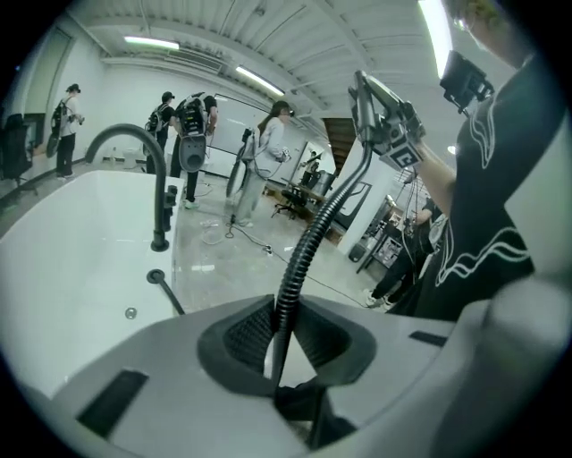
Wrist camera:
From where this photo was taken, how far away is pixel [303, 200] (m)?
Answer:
2.893 metres.
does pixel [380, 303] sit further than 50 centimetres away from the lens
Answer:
Yes.
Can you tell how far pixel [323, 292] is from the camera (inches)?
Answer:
47.8 inches.
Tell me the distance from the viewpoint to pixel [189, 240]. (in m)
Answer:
1.109 metres.
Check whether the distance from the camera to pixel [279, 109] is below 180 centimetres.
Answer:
Yes.
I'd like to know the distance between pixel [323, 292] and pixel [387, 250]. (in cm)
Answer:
145.8 centimetres.
